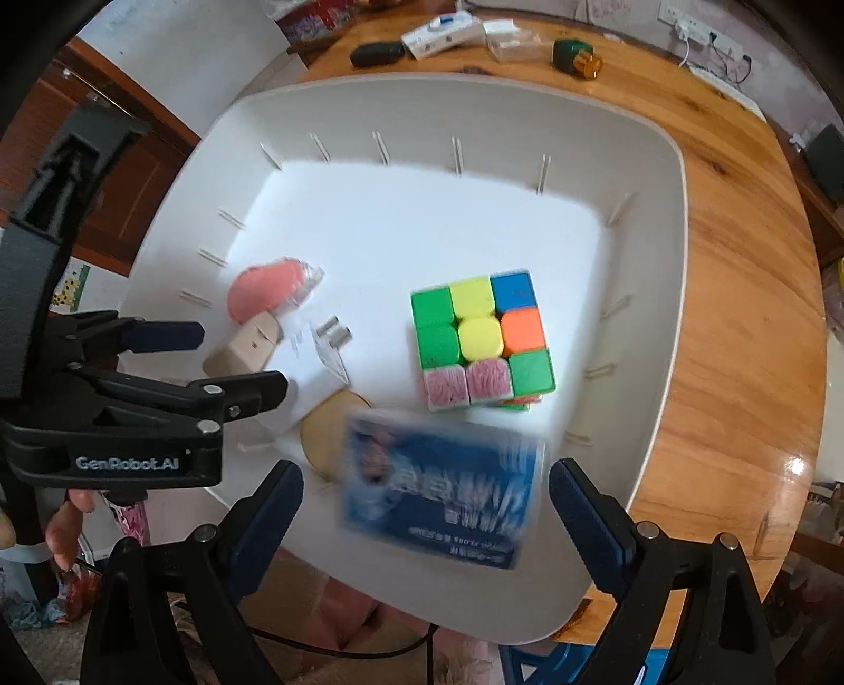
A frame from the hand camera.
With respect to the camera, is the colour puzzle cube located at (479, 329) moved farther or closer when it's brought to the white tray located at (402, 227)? farther
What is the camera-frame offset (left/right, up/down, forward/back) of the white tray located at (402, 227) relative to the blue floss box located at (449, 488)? left by 26 millimetres, up by 149 millimetres and forward by 62 millimetres
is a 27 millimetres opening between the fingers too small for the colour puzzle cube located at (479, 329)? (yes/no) yes
